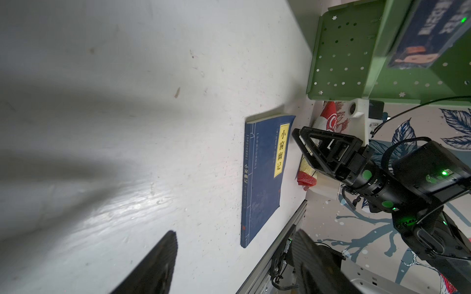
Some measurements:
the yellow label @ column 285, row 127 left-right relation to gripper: right
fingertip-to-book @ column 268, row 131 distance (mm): 174
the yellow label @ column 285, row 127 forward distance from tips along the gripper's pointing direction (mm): 209
